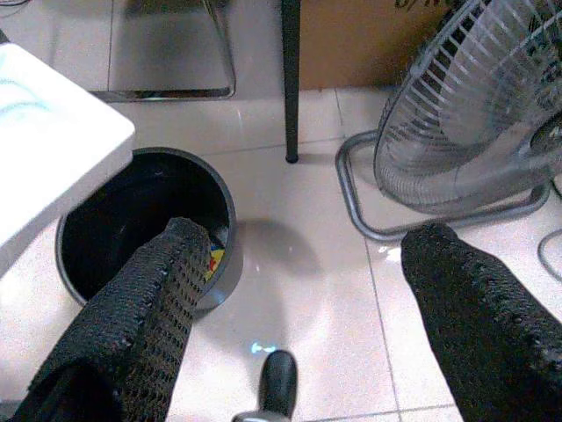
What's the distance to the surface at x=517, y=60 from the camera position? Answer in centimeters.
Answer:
Roughly 35.1 cm.
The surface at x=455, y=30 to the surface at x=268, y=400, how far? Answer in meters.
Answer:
Roughly 0.605 m.
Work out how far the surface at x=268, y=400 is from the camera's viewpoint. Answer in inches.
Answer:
Roughly 24.2 in.
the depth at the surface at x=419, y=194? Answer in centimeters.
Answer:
Roughly 53.6 cm.
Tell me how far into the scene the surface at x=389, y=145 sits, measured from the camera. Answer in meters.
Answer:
Roughly 0.443 m.
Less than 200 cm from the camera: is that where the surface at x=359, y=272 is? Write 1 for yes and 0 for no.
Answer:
1
